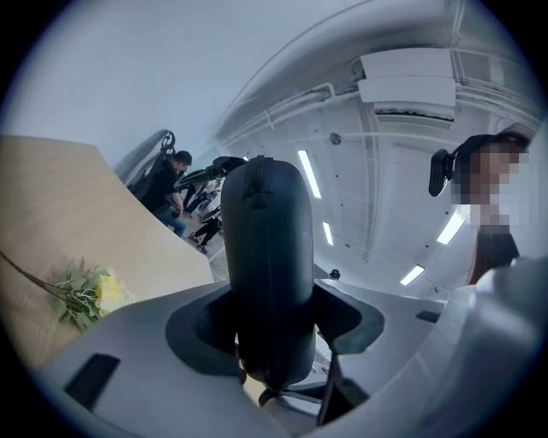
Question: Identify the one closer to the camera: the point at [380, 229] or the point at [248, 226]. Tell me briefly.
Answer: Going with the point at [248, 226].

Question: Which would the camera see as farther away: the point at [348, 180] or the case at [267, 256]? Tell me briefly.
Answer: The point at [348, 180] is farther.

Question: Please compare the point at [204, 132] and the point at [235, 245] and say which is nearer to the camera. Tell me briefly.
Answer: The point at [235, 245] is closer to the camera.

